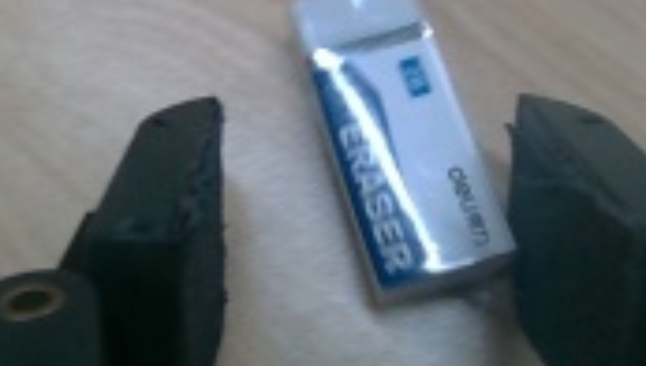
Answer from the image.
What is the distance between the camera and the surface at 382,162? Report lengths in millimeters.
110 millimeters.
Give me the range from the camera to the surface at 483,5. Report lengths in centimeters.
12.6 centimeters.
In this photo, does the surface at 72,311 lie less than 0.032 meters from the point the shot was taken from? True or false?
False.
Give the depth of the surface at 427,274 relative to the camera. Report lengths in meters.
0.106 meters.
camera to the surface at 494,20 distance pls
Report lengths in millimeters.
125 millimeters.
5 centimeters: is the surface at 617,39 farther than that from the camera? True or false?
True.
